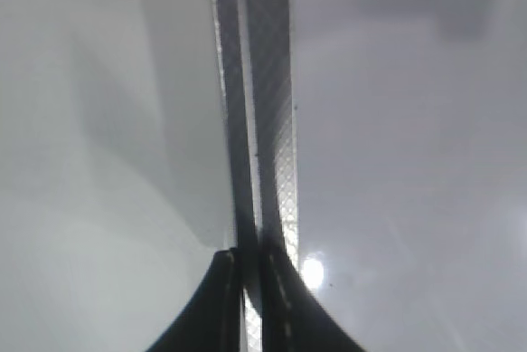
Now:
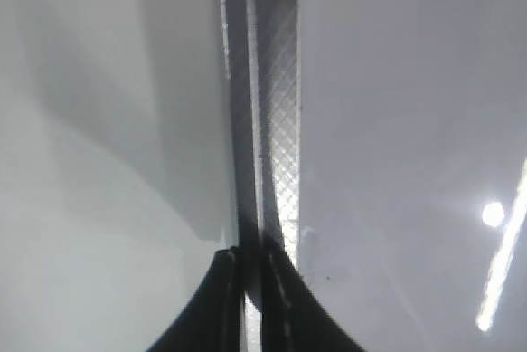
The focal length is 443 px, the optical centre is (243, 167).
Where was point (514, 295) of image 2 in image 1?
out of view
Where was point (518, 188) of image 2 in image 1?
out of view
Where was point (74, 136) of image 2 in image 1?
[155, 187]
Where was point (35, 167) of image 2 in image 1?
[120, 216]
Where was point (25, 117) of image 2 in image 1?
[115, 172]
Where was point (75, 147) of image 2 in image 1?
[155, 198]
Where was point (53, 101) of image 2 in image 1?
[139, 158]
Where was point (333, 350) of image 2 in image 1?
on the gripper
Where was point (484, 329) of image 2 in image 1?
out of view
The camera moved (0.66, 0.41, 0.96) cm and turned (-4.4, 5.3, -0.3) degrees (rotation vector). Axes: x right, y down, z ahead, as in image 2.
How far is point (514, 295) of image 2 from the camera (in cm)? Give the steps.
Same point in image 1: out of view, so can't triangulate
Depth by eye ~ 16.0 cm
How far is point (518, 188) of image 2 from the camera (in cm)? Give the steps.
Same point in image 1: out of view, so can't triangulate
Depth by eye ~ 13.8 cm
